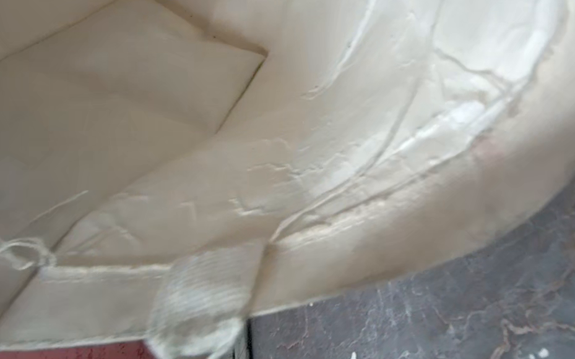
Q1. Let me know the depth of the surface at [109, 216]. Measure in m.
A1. The surface at [109, 216] sits about 0.207 m away.

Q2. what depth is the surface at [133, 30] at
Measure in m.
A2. The camera is 0.343 m from the surface at [133, 30].

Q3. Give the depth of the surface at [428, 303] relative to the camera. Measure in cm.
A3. Looks like 19.5 cm.

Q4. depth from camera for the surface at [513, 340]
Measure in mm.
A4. It's about 143 mm away.

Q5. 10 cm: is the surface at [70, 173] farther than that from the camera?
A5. Yep.

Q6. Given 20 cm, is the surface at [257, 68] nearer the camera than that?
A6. Nope.

